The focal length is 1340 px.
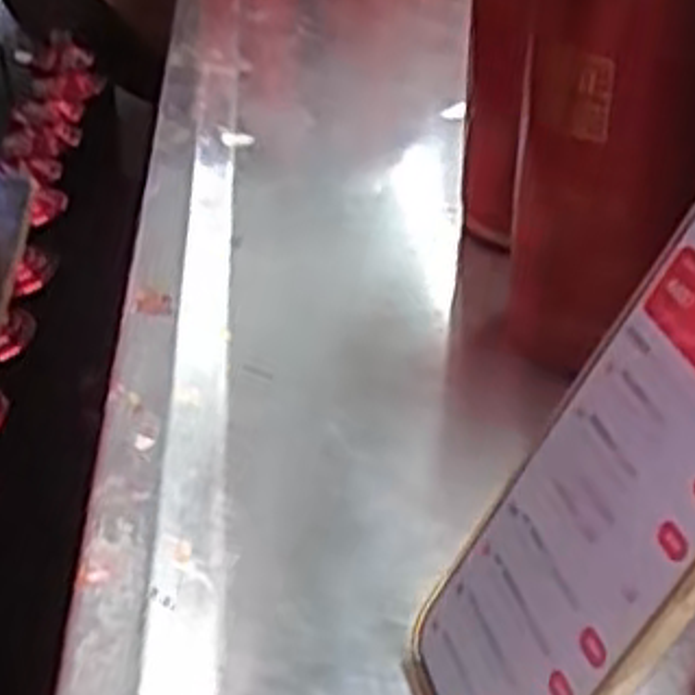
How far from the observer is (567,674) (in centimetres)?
32.7

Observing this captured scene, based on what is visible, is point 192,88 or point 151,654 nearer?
point 151,654

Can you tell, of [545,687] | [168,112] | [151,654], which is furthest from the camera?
[168,112]

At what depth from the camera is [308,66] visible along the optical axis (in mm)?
853

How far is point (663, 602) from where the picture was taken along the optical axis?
30.6 centimetres

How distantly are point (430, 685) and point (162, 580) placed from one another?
9.2 cm

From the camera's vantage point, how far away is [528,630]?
34.4cm

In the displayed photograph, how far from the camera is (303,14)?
0.924 meters

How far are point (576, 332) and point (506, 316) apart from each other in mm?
32

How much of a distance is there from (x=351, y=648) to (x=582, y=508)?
0.093m

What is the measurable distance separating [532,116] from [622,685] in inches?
10.21

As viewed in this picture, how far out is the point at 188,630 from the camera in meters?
0.395

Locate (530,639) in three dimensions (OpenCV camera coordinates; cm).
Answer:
(4.7, 7.5, 34.1)

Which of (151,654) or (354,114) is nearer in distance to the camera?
(151,654)

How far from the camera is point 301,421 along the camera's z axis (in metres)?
0.500

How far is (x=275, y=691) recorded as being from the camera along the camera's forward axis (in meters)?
0.375

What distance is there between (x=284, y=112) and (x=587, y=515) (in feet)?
1.672

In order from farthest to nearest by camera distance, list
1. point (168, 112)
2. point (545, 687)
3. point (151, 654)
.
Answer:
point (168, 112) > point (151, 654) > point (545, 687)

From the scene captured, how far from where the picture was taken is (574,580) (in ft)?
1.088

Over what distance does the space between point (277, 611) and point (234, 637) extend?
0.71 inches

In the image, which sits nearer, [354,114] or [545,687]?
[545,687]

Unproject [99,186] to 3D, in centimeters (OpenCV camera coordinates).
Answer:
(-28.2, -18.2, 152.1)

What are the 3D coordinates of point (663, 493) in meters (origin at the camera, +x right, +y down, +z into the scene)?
(0.074, 0.034, 0.315)
